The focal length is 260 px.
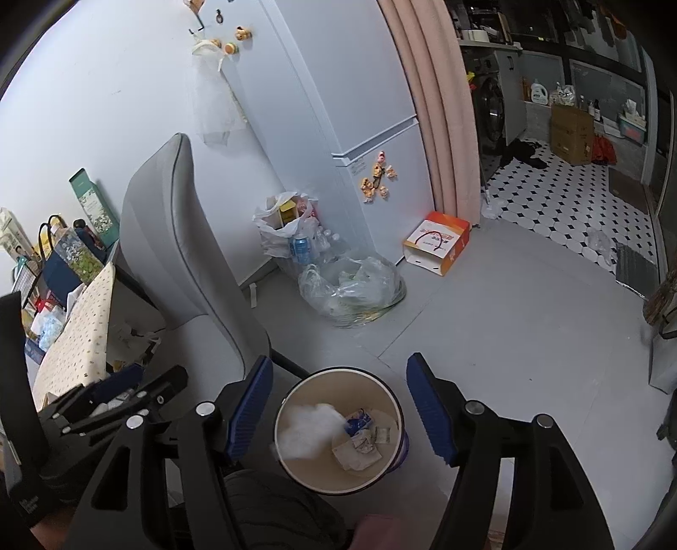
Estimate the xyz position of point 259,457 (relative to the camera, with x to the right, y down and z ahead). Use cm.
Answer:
(-28.9, 61.2, 77.7)

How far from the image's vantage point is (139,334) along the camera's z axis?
1036mm

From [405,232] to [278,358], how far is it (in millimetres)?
751

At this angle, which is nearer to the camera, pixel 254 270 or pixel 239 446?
pixel 239 446

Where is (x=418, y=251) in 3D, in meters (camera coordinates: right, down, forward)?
(0.344, -0.163, 1.070)

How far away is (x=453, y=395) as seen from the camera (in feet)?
0.269

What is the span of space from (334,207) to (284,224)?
0.267 meters

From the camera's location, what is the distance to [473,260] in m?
1.035

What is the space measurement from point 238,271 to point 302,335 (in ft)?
1.741

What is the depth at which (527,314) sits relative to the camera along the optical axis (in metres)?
0.789

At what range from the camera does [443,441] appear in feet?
0.221

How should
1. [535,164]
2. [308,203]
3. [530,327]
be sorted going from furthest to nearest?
[535,164], [308,203], [530,327]

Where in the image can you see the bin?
(394, 448)

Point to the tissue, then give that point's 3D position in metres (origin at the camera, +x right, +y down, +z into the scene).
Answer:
(306, 429), at (-0.070, 0.312, 0.522)

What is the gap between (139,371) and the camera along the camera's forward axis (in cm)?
17.7

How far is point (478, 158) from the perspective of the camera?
852 mm

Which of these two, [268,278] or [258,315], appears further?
[268,278]

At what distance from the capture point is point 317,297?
3.171ft

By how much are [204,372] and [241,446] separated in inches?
22.94
